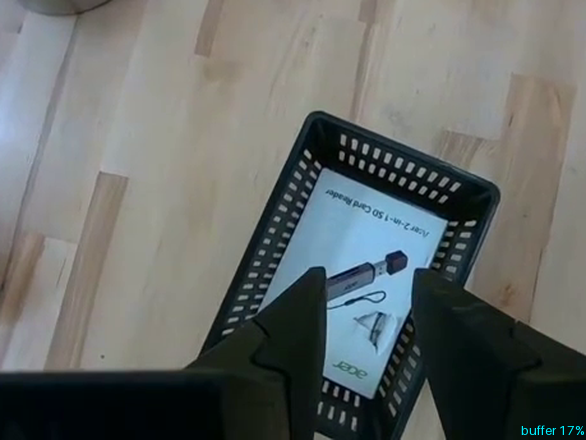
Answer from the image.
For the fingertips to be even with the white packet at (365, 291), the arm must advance 12.0 centimetres.
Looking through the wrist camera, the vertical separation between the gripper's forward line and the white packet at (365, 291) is 7.2 centimetres down.
